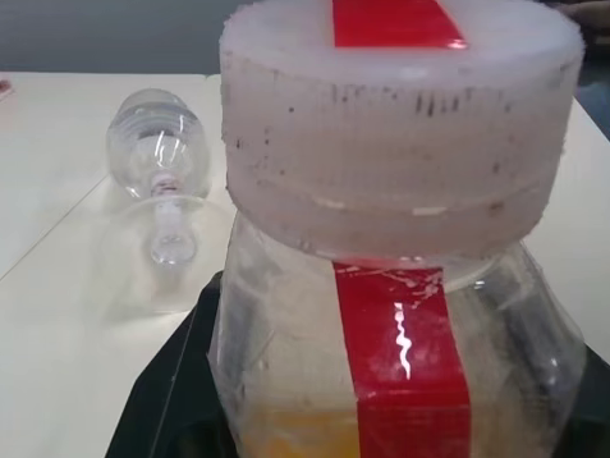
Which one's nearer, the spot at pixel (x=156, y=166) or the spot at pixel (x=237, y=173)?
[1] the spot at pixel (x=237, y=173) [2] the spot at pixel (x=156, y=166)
[1] the spot at pixel (x=237, y=173)

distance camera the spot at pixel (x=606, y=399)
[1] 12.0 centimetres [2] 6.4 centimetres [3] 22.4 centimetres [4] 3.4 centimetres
[2] 6.4 centimetres

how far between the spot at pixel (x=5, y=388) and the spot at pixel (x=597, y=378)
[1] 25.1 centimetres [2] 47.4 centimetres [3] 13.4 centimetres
[1] 25.1 centimetres

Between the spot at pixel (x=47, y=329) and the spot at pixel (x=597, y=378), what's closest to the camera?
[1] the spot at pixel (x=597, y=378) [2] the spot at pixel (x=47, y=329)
[1] the spot at pixel (x=597, y=378)

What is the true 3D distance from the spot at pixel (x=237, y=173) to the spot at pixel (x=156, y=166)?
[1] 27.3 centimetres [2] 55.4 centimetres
[1] 27.3 centimetres

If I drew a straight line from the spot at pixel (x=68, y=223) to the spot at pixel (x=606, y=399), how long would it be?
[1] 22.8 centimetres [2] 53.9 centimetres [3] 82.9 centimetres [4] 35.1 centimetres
[4] 35.1 centimetres

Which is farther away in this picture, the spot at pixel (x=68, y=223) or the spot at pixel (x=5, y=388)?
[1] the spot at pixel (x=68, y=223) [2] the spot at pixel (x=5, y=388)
[1] the spot at pixel (x=68, y=223)

